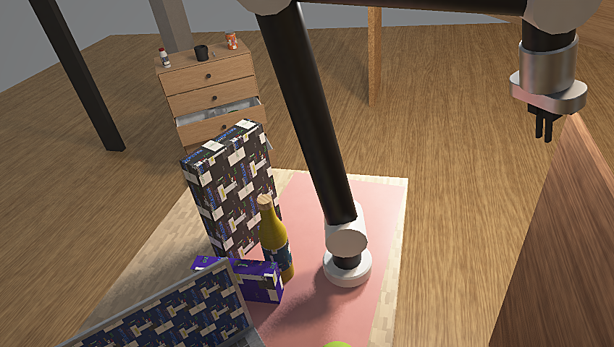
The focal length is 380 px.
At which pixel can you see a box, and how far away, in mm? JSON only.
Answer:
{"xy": [232, 186], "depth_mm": 833}

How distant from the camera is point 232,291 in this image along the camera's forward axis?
2.334 ft

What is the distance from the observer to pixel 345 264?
824mm

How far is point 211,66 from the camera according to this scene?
7.635ft

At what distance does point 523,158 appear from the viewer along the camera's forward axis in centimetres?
242.3

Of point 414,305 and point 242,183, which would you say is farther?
point 414,305

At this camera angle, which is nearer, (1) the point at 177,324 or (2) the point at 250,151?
(1) the point at 177,324

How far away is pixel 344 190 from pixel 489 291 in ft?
4.410

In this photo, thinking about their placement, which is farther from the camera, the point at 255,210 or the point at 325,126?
the point at 255,210

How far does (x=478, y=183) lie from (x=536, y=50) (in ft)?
6.221

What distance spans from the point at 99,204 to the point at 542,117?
261.2cm

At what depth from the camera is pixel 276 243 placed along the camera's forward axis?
791 millimetres

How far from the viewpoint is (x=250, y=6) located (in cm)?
49.0

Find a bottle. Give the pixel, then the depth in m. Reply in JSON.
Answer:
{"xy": [274, 238], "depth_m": 0.784}

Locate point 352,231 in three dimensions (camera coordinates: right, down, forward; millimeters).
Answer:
(88, 114, 743)

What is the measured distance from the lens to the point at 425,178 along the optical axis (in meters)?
2.377

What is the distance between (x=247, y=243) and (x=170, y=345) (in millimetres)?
307

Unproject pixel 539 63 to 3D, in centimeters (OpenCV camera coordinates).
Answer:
(33.2, -15.8, 54.5)

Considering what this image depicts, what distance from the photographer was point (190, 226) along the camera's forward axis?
1.053 metres
